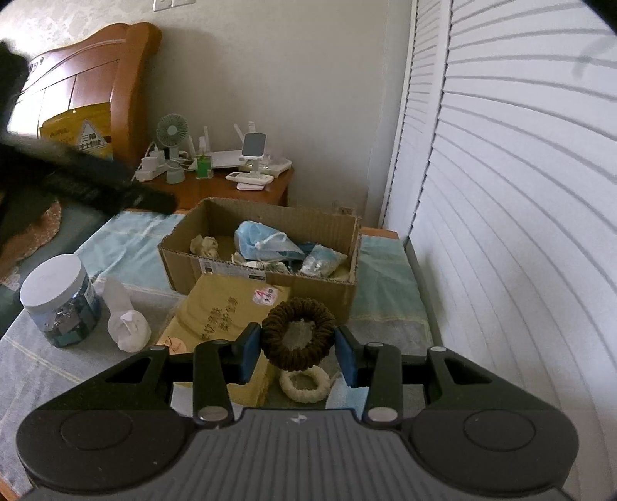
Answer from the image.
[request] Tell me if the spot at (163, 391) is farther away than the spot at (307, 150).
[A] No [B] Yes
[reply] A
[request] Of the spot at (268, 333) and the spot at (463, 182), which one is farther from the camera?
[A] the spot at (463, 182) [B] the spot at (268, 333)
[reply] A
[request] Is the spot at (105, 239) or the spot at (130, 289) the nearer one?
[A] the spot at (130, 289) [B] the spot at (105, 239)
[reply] A
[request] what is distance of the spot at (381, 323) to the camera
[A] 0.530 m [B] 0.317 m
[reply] B
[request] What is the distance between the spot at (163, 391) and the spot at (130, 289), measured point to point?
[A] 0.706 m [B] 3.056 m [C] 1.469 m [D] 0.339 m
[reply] D
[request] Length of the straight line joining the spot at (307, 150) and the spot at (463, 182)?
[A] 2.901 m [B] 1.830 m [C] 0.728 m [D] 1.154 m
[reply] C
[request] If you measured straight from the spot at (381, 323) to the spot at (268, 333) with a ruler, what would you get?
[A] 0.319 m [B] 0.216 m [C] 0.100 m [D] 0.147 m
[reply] B
